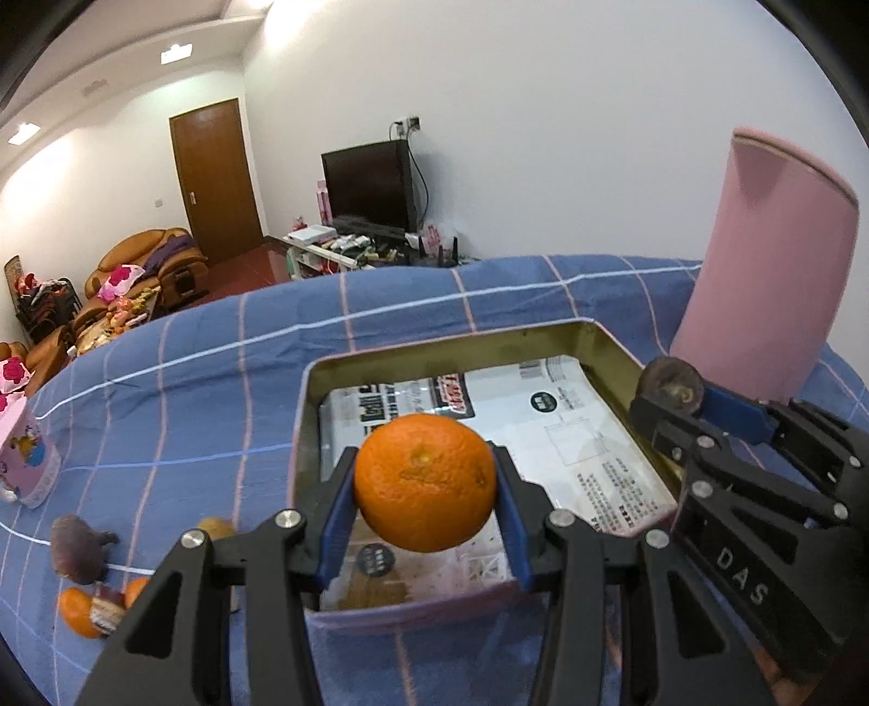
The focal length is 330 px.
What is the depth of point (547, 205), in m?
0.994
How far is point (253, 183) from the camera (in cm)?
322.7
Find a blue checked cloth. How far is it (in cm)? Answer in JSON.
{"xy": [170, 425], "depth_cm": 21.5}
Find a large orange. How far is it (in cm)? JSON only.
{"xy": [423, 481], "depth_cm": 8.7}
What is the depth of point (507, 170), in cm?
103.7
